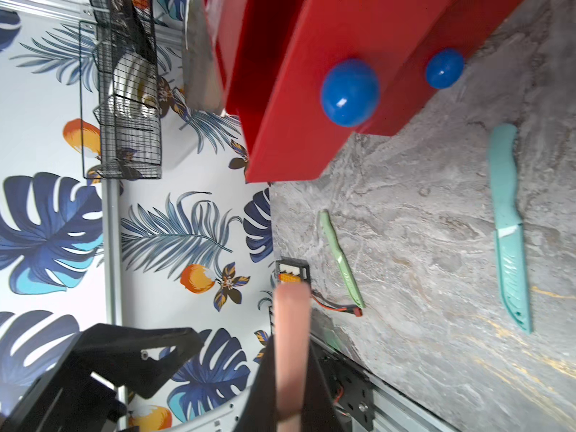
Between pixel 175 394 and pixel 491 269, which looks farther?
pixel 175 394

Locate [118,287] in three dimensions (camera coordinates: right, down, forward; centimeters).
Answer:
(-37.6, 14.8, 54.4)

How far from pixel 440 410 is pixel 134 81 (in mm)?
692

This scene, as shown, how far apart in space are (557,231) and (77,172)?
31.10 inches

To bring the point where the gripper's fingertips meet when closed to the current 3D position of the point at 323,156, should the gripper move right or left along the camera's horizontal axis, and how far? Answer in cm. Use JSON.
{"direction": "right", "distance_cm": 2.6}

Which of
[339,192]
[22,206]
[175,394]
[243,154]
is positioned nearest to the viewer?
[339,192]

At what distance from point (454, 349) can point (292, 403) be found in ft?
0.91

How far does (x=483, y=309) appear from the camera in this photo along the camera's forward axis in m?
0.24

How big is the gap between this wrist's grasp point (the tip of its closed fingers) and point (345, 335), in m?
0.38

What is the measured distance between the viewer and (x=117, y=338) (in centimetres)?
18.1

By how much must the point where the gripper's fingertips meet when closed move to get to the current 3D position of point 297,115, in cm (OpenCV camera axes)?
(0.4, -10.7, 5.1)

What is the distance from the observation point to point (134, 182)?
60.7 cm

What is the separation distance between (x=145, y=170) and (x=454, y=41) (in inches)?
24.73

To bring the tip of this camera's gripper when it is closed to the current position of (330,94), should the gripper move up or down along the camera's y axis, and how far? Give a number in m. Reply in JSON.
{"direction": "up", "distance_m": 0.108}

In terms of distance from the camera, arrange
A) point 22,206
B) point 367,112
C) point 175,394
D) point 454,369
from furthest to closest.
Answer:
point 175,394
point 22,206
point 454,369
point 367,112

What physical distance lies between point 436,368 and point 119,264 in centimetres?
61.6

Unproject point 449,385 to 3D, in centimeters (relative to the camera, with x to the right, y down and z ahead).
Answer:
(18.1, 17.7, 27.2)

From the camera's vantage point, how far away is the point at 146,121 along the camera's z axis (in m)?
0.55

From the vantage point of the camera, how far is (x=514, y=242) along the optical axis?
21.0 cm

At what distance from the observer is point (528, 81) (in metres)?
0.20

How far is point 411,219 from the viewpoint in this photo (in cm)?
30.3

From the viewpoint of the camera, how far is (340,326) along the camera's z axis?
1.443ft

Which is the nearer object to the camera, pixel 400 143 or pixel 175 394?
pixel 400 143

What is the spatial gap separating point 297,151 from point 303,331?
0.433ft

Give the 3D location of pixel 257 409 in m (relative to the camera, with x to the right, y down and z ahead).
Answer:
(-0.007, 0.045, 0.061)

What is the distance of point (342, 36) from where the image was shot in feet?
0.37

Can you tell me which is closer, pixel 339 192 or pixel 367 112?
pixel 367 112
